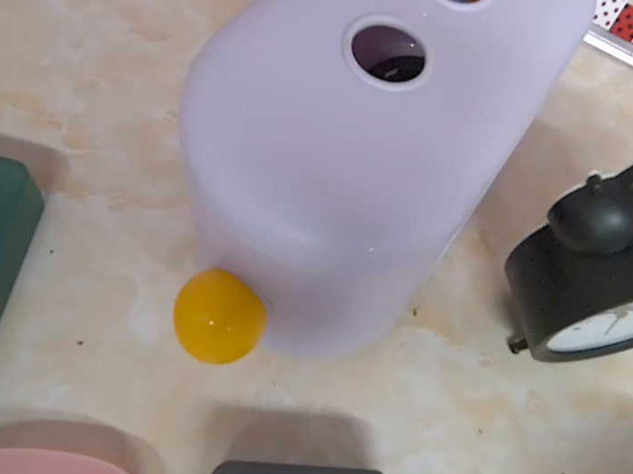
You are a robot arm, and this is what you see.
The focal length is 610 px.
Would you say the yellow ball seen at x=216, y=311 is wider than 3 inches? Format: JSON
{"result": false}
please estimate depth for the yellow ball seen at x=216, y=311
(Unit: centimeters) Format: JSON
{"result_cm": 20.1}
